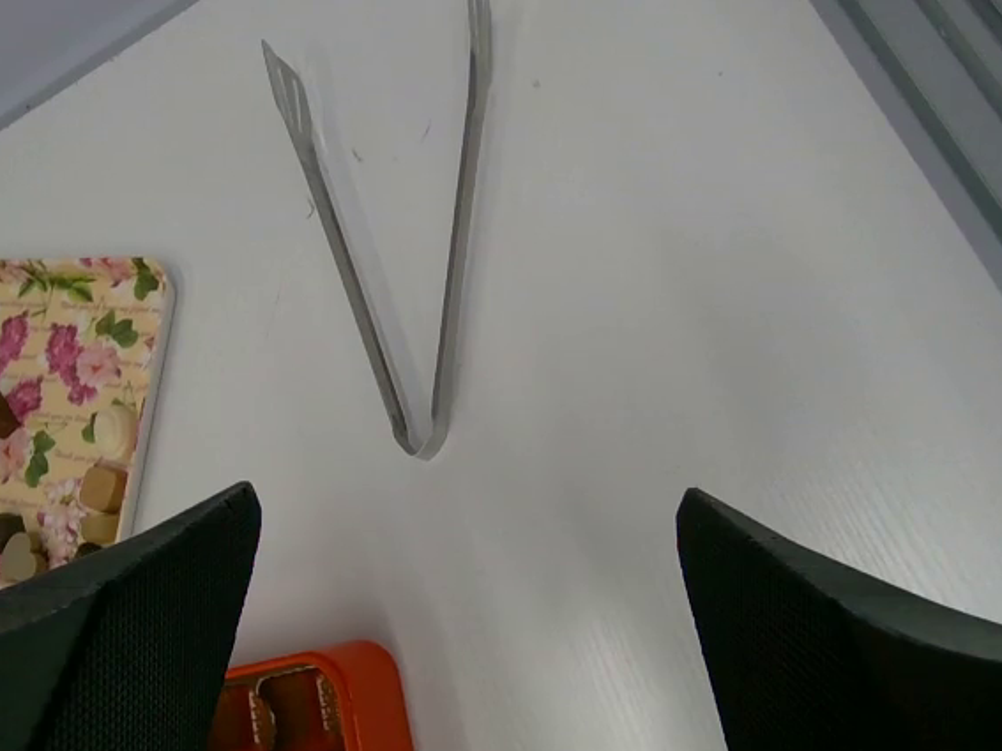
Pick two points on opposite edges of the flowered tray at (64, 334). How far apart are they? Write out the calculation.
Physical span ~ 18.5 cm
Opposite edges: (41, 260), (41, 536)
Span in the image = 536 - 260 = 276 px
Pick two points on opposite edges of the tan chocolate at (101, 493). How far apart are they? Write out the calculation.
Physical span ~ 2.7 cm
Opposite edges: (98, 511), (107, 466)
Span in the image = sqrt((107 - 98)**2 + (511 - 466)**2) = 46 px
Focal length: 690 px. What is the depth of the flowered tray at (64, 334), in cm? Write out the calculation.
Depth = focal length * physical span / span in the image = 690 * 18.5 / 276 = 46.2 cm
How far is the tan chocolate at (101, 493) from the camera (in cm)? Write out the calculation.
Depth = focal length * physical span / span in the image = 690 * 2.7 / 46 = 40.5 cm
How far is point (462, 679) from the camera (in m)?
0.337
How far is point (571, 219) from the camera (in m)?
0.368
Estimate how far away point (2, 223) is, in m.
0.500
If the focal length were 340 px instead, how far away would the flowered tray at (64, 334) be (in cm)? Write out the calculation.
Depth = focal length * physical span / span in the image = 340 * 18.5 / 276 = 22.8 cm
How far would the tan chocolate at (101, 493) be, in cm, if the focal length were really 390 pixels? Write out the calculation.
Depth = focal length * physical span / span in the image = 390 * 2.7 / 46 = 22.9 cm
